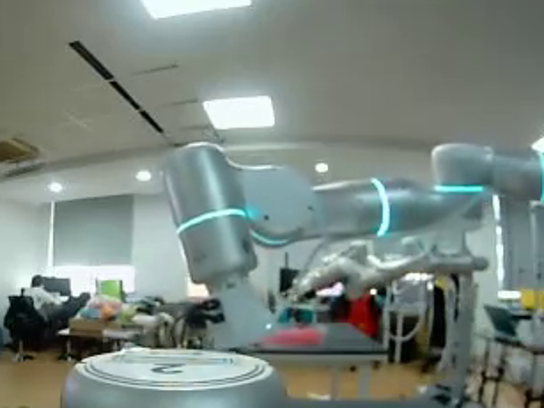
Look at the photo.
(1) Which is nearer in depth, pixel (449, 375) or pixel (346, 385)?
Solution: Looks like pixel (449, 375).
(2) Which sits in front relative to the camera, pixel (410, 59) or pixel (105, 16)?
Solution: Pixel (105, 16) is closest.
(3) Need the closer of pixel (261, 94) and pixel (371, 171) to the camera.
Solution: I'd say pixel (261, 94).
(4) From the viewpoint of this shot, is pixel (18, 401) under 3.6 m away?
Solution: yep
(5) Using depth, how far is pixel (18, 401) from pixel (105, 16)?
Solution: I'd say 3.03 m.
(6) Distance from pixel (371, 171) to pixel (261, 94)?
Solution: Estimated: 2.22 m.
